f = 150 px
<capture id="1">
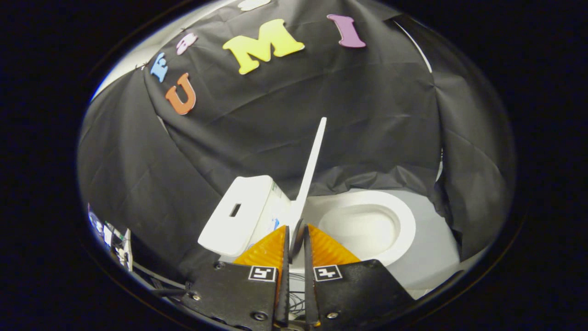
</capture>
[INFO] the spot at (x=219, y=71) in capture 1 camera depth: 63.8 cm
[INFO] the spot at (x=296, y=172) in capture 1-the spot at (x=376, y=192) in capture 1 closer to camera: The spot at (x=376, y=192) in capture 1
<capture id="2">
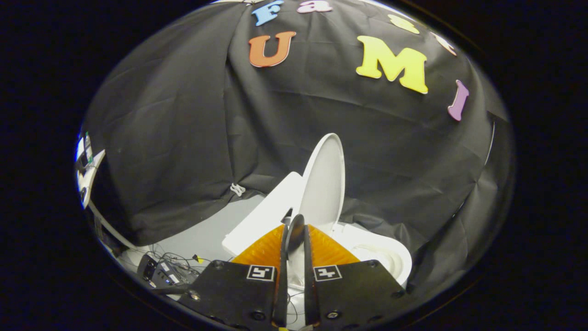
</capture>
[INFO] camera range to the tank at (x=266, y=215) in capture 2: 34.4 cm
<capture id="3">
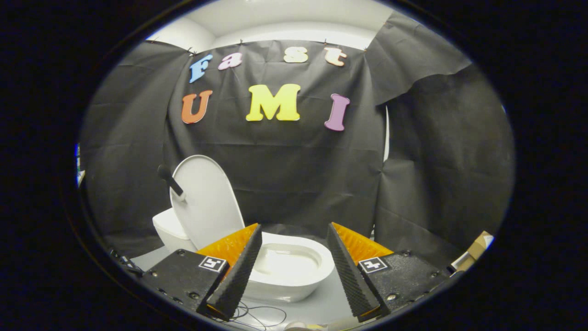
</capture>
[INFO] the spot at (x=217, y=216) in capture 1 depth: 44.3 cm
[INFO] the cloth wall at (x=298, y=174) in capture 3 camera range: 109.6 cm
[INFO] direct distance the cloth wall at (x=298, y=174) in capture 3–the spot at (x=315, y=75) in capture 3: 89.7 cm
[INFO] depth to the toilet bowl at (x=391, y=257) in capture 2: 39.7 cm
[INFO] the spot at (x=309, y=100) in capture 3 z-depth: 96.4 cm
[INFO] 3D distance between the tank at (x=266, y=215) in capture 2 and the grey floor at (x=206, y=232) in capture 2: 66.5 cm
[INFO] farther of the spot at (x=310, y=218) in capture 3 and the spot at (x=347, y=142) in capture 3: The spot at (x=310, y=218) in capture 3
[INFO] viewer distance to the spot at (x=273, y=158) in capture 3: 107.7 cm
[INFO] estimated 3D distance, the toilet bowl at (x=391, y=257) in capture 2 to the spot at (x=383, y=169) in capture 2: 62.0 cm
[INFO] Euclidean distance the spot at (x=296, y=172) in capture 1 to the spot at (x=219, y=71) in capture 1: 104.0 cm
